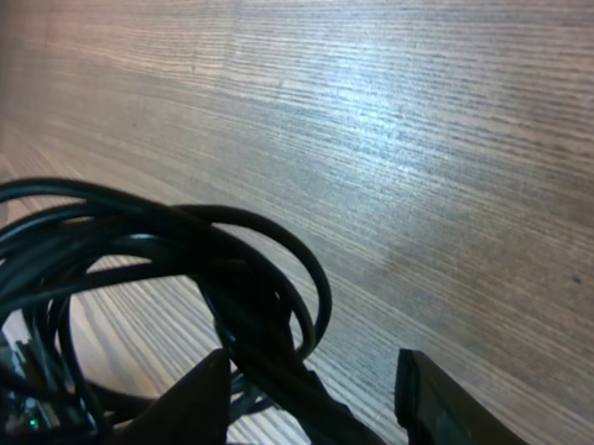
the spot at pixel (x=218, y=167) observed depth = 28.4 cm
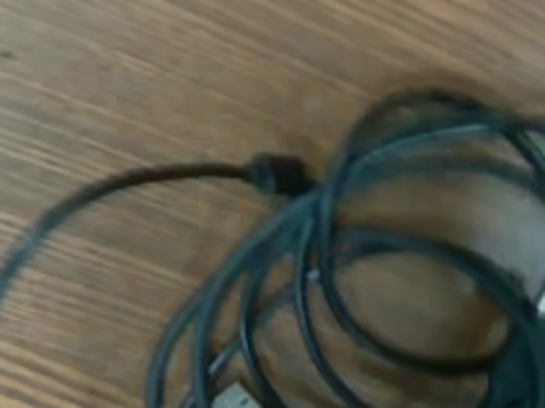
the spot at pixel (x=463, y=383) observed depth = 25.6 cm
